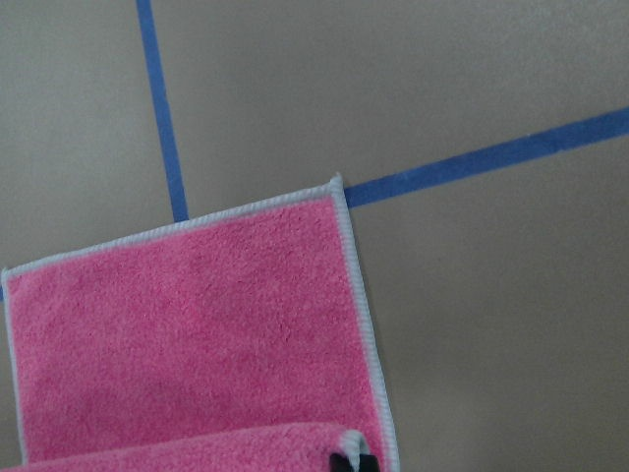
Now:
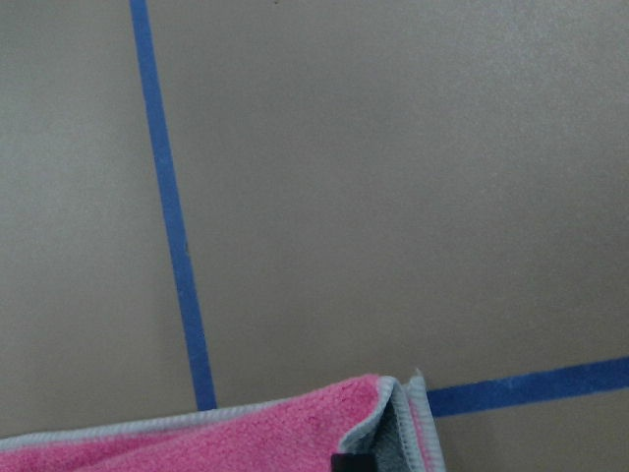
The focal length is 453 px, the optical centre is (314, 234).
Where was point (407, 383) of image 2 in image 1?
[328, 182]
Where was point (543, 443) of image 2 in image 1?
[428, 218]
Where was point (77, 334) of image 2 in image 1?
[82, 175]
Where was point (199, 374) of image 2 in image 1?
[175, 194]
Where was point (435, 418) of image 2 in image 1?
[350, 208]
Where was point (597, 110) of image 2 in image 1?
out of view
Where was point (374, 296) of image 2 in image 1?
[307, 119]
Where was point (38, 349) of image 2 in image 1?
[53, 190]
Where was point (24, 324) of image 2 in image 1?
[41, 172]
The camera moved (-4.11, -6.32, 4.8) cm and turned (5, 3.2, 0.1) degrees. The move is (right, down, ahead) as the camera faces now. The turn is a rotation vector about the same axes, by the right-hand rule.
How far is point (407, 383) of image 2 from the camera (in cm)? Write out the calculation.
Match in image 1: (328, 182)
Lens distortion: small
Without the rotation = (328, 182) rotated by (-5, -3.2, -0.1) degrees = (303, 222)
Parallax in y = 222 - 383 = -161 px
Pixels from centre = 222 - 234 = -12 px
Depth = (focal length × move down - pixels from centre × move ahead) / parallax = (453 × (-6.32) - (-12) × 4.8) / (-161) = (-2862.96 - (-57.6)) / (-161) = -2805.36 / (-161) = 17.4 cm
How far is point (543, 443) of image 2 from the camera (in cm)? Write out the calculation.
Match in image 1: (428, 218)
Lens distortion: small
Without the rotation = (428, 218) rotated by (-5, -3.2, -0.1) degrees = (402, 257)
Parallax in y = 257 - 443 = -186 px
Pixels from centre = 257 - 234 = 23 px
Depth = (focal length × move down - pixels from centre × move ahead) / parallax = (453 × (-6.32) - 23 × 4.8) / (-186) = (-2862.96 - 110.4) / (-186) = -2973.36 / (-186) = 16.0 cm
